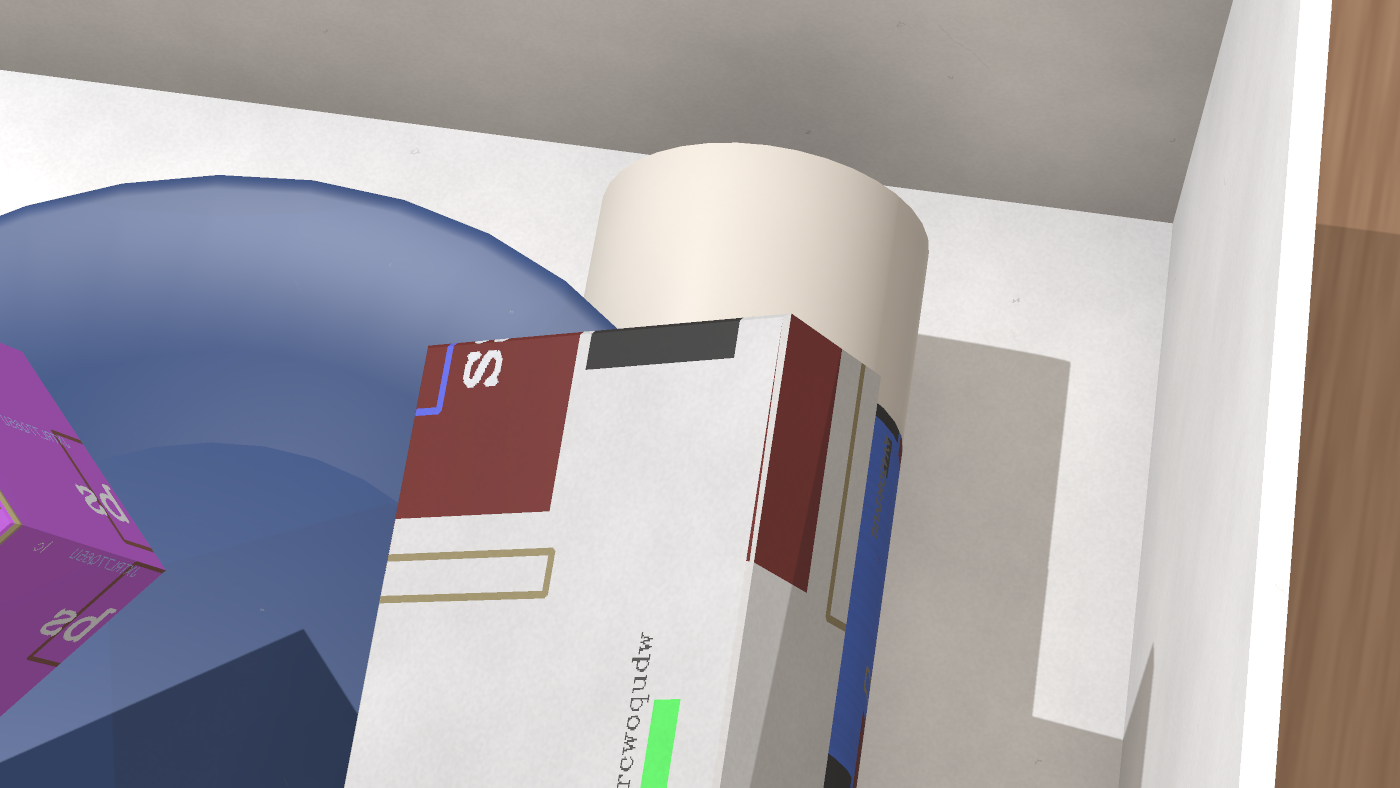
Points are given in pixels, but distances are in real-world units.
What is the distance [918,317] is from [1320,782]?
109 millimetres

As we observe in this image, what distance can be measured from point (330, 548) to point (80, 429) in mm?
52

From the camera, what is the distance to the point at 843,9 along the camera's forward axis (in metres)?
0.56

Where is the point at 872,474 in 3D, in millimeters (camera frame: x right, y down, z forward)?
(29, 14, 532)

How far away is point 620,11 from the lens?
0.57m

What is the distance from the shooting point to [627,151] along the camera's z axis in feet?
2.01

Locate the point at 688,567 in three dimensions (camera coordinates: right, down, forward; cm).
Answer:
(-0.2, 2.5, 44.9)

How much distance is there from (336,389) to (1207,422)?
0.15 meters

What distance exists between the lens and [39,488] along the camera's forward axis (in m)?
0.43

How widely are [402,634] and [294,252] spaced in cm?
9.3

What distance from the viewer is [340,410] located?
1.759ft

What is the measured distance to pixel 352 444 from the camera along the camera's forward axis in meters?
0.53

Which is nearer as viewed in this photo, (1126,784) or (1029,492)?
(1126,784)

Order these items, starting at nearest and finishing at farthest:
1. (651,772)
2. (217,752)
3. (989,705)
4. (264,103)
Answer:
(651,772)
(217,752)
(989,705)
(264,103)

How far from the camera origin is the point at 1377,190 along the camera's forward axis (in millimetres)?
613

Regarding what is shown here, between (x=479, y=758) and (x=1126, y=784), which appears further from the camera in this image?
(x=1126, y=784)

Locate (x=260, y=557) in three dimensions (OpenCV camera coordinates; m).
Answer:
(-0.074, 0.027, 0.527)

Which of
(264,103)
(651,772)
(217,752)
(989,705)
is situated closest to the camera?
(651,772)

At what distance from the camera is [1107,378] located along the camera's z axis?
0.59 metres

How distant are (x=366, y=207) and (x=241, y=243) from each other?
23mm

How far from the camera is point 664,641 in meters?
0.45

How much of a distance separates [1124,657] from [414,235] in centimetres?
14.9
